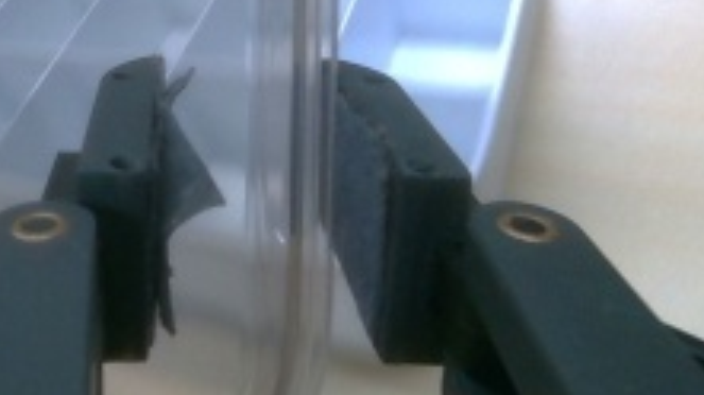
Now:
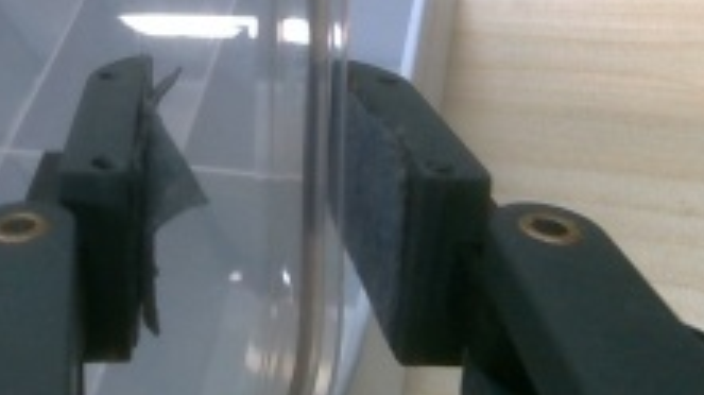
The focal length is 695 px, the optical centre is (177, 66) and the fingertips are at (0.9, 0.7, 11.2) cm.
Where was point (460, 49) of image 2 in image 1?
[545, 53]
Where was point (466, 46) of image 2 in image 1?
[552, 50]
